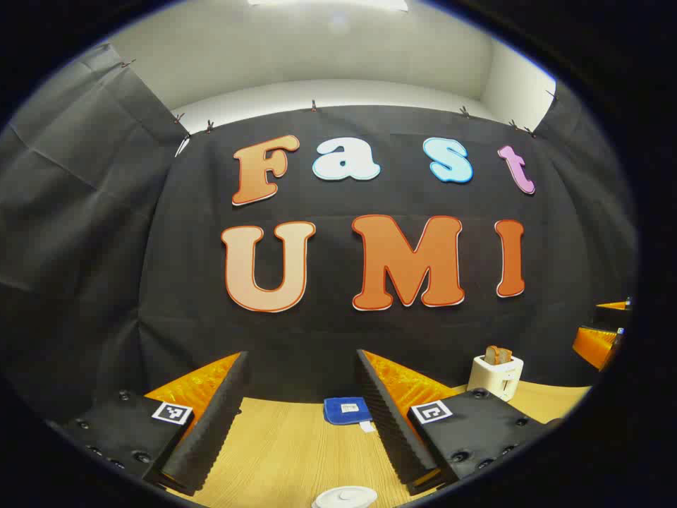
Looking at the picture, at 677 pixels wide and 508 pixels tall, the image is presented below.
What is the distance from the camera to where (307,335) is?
62.5cm

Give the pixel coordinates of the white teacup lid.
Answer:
(343, 497)

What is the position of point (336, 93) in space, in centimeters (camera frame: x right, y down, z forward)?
(5.1, -123.5, 117.2)

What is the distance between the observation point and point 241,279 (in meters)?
0.644

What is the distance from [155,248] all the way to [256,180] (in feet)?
1.489

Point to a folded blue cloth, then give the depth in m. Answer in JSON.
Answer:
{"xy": [345, 410], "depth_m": 0.530}

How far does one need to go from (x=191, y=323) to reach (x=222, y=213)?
45.4 cm

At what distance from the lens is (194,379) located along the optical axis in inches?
3.25

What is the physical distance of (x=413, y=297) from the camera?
2.052 ft

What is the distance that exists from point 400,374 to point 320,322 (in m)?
0.553

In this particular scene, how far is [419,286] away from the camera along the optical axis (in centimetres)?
63.1

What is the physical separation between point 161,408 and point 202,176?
94.7 centimetres

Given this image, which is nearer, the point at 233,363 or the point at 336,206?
the point at 233,363

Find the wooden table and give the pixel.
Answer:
(285, 452)

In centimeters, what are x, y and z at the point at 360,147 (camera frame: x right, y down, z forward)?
(9.4, -44.3, 75.1)

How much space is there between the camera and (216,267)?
665mm

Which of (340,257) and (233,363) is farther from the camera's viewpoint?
(340,257)

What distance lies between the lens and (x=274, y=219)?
0.696 m

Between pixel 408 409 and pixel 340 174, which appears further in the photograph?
pixel 340 174

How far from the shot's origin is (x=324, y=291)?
649 millimetres
